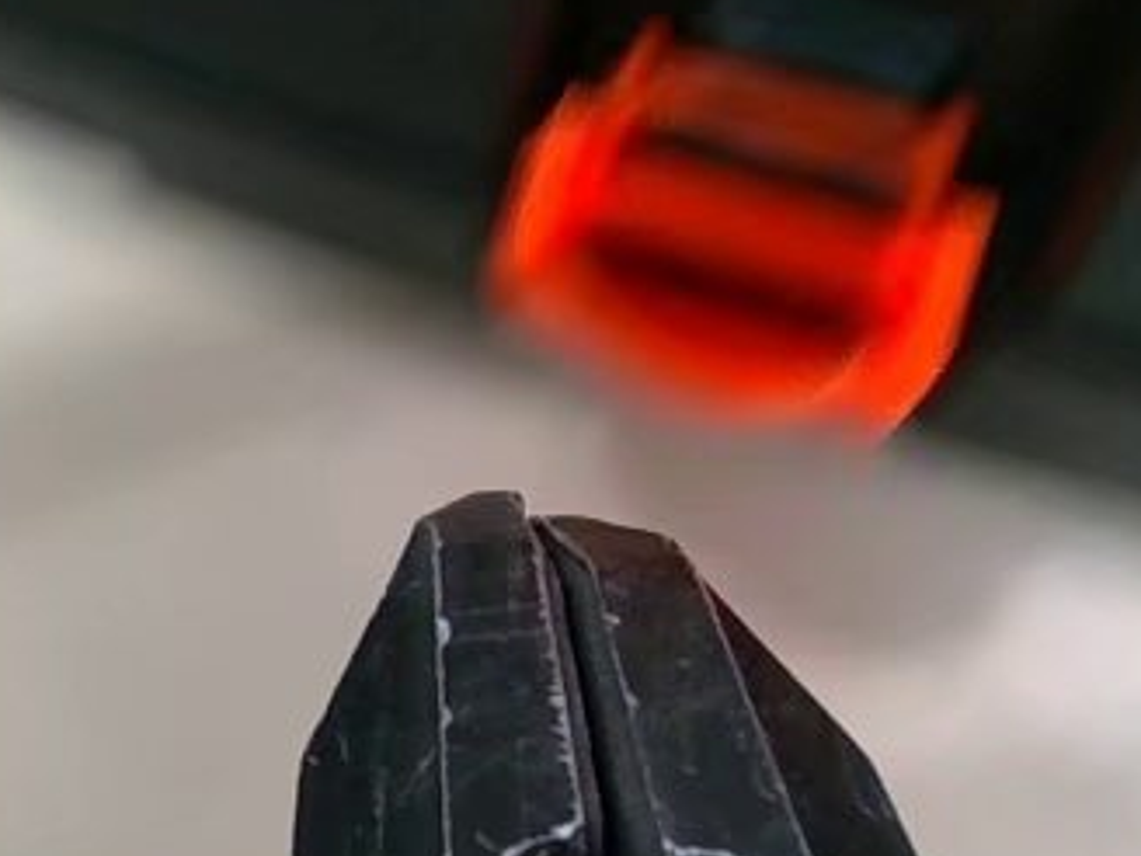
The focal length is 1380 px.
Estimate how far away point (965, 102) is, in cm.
8.5
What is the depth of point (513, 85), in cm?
9.2
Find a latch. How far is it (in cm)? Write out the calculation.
Pixel: (746, 227)
Edges: (537, 132), (981, 262)
Apparent size = √((981 - 537)² + (262 - 132)²) = 463 px
True size ≈ 2.9 cm
Distance = focal length × true size / apparent size = 1380 × 2.9 / 463 = 8.6 cm
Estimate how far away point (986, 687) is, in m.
0.12
